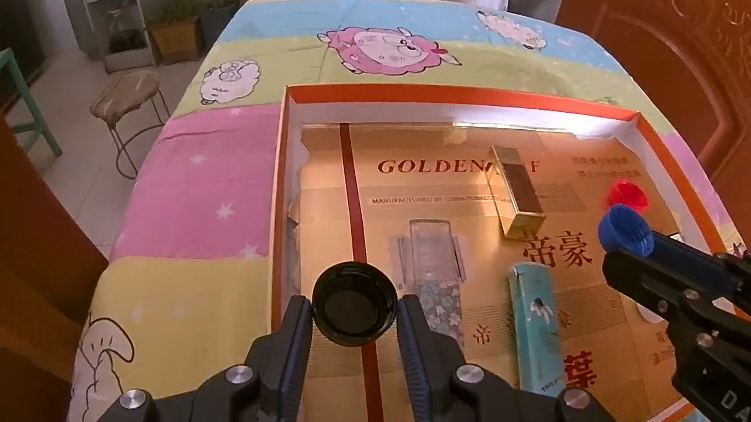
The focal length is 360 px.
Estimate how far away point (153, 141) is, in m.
1.159
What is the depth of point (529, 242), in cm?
18.0
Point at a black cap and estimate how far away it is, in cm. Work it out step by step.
Position in the image: (355, 303)
Edge pixels: (354, 261), (354, 346)
Size in pixels = 346 - 261 = 85 px
True size ~ 3.0 cm
Distance from the camera = focal length * true size / size in pixels = 360 * 3.0 / 85 = 12.7 cm
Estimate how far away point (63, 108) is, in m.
1.318
